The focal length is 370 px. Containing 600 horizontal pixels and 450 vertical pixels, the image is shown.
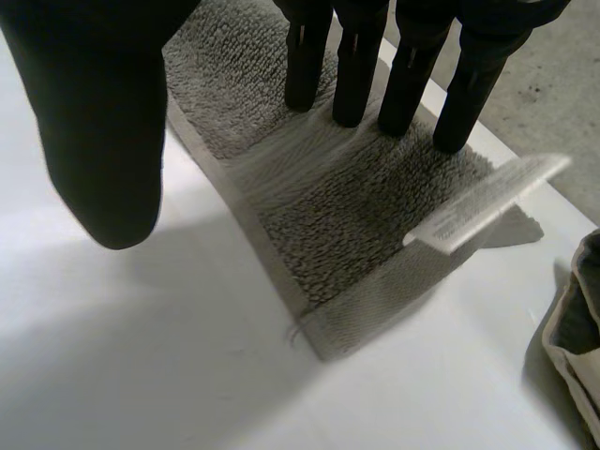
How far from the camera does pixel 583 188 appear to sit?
0.48 metres

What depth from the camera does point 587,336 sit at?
20.8cm

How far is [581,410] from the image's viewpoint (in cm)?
17.9

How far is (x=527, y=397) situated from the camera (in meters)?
0.18

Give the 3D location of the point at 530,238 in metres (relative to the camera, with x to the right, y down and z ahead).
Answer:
(0.200, 0.014, 0.314)

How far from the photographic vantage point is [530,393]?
18.6 centimetres

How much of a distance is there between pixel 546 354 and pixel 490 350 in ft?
0.14

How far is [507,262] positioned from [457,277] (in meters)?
0.07

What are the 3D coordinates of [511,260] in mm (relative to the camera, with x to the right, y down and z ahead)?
(157, 28, 267)

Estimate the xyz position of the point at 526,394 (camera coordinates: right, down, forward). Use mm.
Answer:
(116, 87, 185)

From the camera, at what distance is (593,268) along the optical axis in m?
0.26

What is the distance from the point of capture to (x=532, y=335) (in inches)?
8.57

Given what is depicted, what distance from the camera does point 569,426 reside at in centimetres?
18.2

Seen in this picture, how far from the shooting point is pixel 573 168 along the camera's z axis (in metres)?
0.48

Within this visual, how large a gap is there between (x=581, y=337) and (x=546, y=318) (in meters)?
0.03
